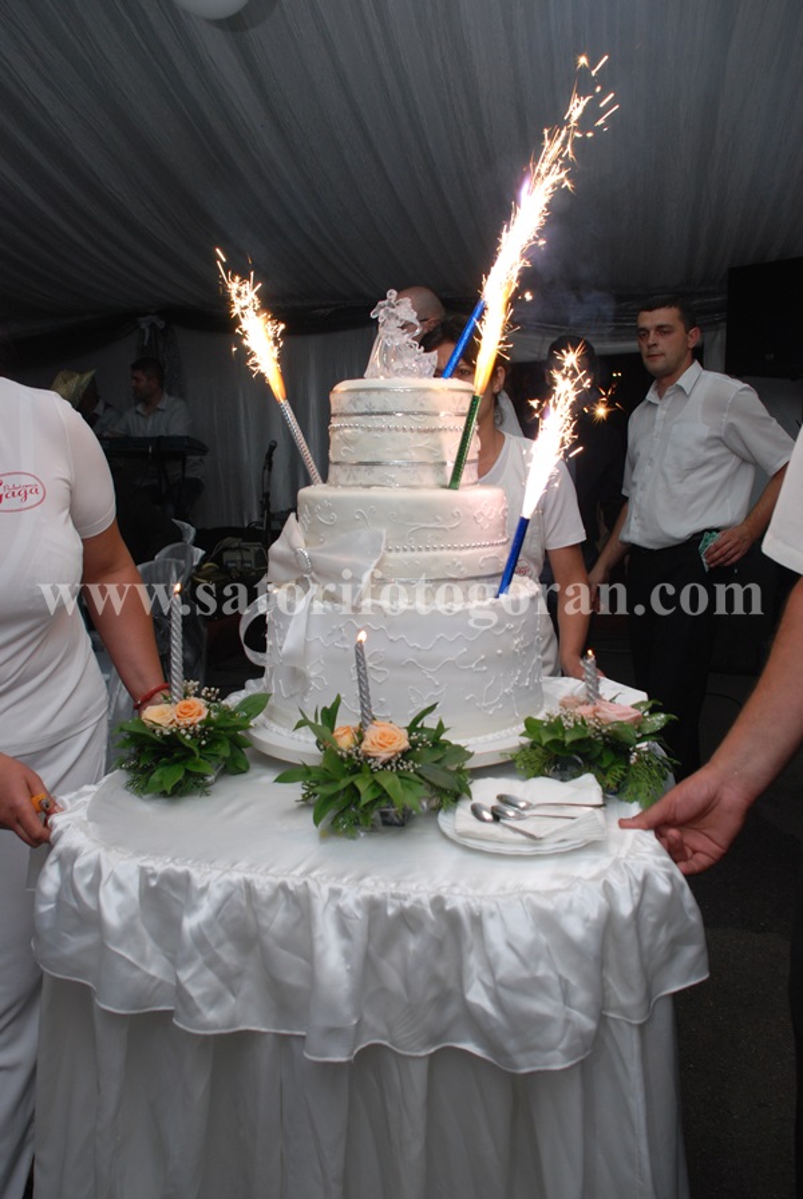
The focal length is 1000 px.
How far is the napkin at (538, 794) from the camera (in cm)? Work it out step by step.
Endpoints: (453, 815), (603, 811)
Physical size: about 22.4 cm
Size in pixels = sqrt((603 - 453)^2 + (815 - 811)^2) = 150 px
Distance from the camera = focal length * physical size / size in pixels = 1000 * 22.4 / 150 = 149.3 cm
